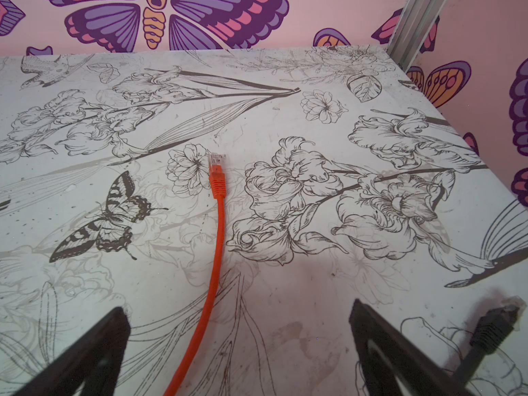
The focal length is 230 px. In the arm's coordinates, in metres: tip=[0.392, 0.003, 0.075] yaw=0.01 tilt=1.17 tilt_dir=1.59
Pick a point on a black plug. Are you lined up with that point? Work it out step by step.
Black plug: pixel (495, 325)
Spot straight below the gripper: (238, 346)
Gap right in the image ≈ 0.156 m
Gap up in the image ≈ 0.006 m
Image right, in the arm's axes = (cos(yaw), sin(yaw)) = (cos(0.01), sin(0.01)) = (1.000, 0.010)
Image up, in the arm's axes = (-sin(yaw), cos(yaw)) = (-0.010, 1.000)
Move = gap right * image right + gap up * image up = 0.156 * (1.000, 0.010) + 0.006 * (-0.010, 1.000) = (0.156, 0.008) m
Goal = tip + move = (0.392, 0.003) + (0.156, 0.008) = (0.548, 0.011) m
Length of the move = sqrt(0.156^2 + 0.008^2) = 0.156 m
Lined up (within 0.02 m)? 0.156 >= 0.02, so no
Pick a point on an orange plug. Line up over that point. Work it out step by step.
Orange plug: pixel (216, 166)
Spot straight below the gripper: (238, 346)
Gap right in the image ≈ -0.020 m
Gap up in the image ≈ 0.133 m
Image right, in the arm's axes = (cos(yaw), sin(yaw)) = (cos(0.01), sin(0.01)) = (1.000, 0.010)
Image up, in the arm's axes = (-sin(yaw), cos(yaw)) = (-0.010, 1.000)
Move = gap right * image right + gap up * image up = -0.020 * (1.000, 0.010) + 0.133 * (-0.010, 1.000) = (-0.021, 0.133) m
Goal = tip + move = (0.392, 0.003) + (-0.021, 0.133) = (0.371, 0.136) m
Length of the move = sqrt((-0.021)^2 + 0.133^2) = 0.135 m
Lined up before moving (within 0.02 m)? 0.135 >= 0.02, so no
